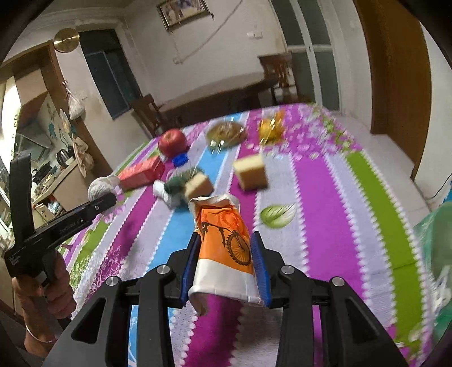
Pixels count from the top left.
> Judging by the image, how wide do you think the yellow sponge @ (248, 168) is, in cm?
4.1 centimeters
